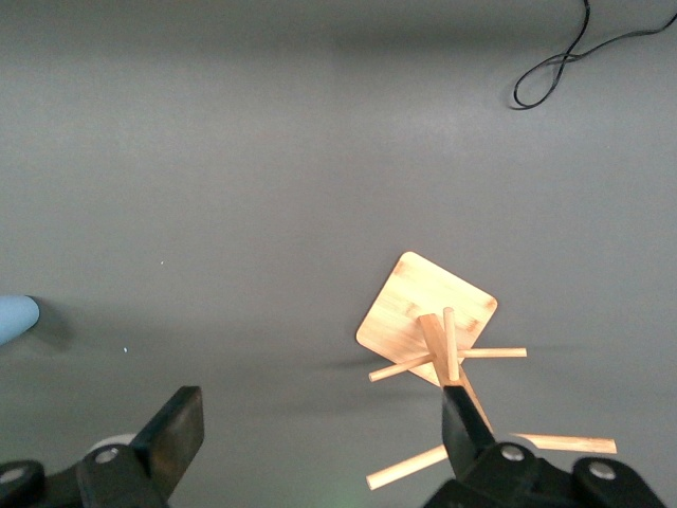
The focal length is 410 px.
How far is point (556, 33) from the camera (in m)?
0.554
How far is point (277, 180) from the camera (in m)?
0.606
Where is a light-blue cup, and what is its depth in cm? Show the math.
Pixel: (19, 312)
Edge pixels: (19, 295), (19, 334)
Size in the image = 334 - 295 = 39 px
True size ≈ 6.1 cm
Depth = focal length · true size / size in the image = 410 · 6.1 / 39 = 64.1 cm
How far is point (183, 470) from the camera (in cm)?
13.2
